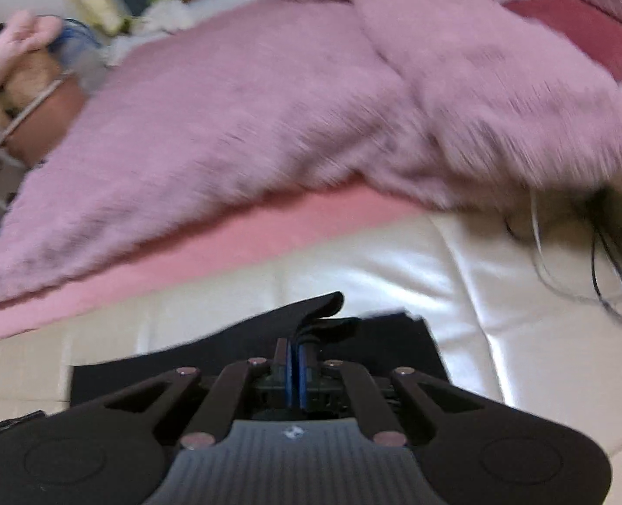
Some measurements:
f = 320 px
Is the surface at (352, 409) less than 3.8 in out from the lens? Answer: Yep
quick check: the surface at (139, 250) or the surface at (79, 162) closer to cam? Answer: surface at (139, 250)
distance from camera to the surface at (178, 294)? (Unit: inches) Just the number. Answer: 16.8
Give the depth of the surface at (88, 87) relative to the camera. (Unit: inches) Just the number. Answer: 66.1
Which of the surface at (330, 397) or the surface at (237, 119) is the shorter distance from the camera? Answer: surface at (330, 397)
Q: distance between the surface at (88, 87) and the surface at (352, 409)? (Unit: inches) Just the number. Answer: 99.7
